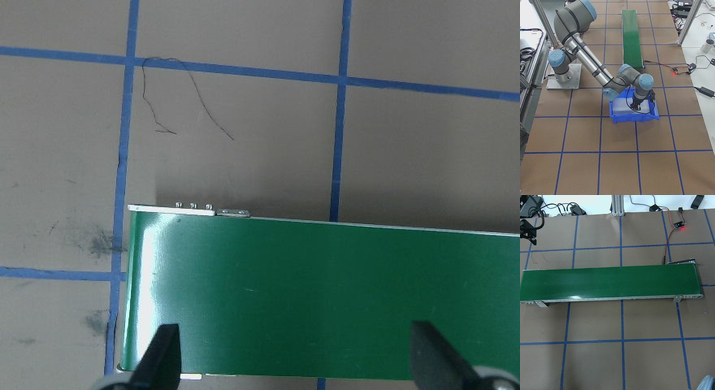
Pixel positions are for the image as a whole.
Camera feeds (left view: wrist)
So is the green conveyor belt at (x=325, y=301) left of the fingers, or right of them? right
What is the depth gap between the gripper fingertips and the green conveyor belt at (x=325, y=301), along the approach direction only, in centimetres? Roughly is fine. 20 centimetres
